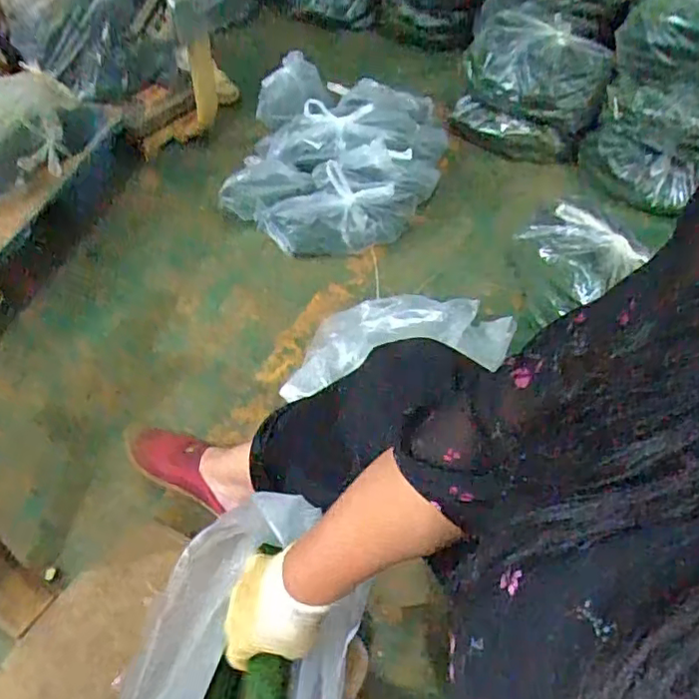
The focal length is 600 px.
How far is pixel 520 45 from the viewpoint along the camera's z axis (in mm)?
1639

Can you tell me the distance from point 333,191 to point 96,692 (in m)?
0.96

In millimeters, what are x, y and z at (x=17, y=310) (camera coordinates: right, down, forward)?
(-559, -65, 1016)

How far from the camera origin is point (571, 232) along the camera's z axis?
114.3 centimetres

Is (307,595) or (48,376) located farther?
(48,376)

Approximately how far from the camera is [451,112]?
1.65 meters

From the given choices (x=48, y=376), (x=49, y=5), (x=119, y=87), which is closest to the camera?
(x=48, y=376)

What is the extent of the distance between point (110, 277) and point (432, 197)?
2.520 ft

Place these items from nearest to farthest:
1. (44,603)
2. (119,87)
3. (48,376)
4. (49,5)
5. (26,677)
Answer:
(26,677)
(44,603)
(48,376)
(49,5)
(119,87)

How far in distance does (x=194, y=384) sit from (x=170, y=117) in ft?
2.49

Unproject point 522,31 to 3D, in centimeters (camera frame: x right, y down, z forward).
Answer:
(47.9, -88.3, 168.7)

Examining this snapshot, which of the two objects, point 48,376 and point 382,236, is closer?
point 48,376

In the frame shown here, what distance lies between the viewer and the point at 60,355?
1035 millimetres

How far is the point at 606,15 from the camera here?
5.886ft

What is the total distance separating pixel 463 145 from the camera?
164.6cm

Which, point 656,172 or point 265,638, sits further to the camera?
point 656,172

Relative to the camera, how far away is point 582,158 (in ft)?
5.15

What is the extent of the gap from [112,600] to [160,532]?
0.294 ft

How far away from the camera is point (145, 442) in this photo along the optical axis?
0.86 m

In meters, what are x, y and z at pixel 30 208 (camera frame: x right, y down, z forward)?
(-0.560, -0.247, 1.061)

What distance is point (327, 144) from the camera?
1.29 m

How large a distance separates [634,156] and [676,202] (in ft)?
0.56

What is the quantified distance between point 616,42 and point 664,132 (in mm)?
381
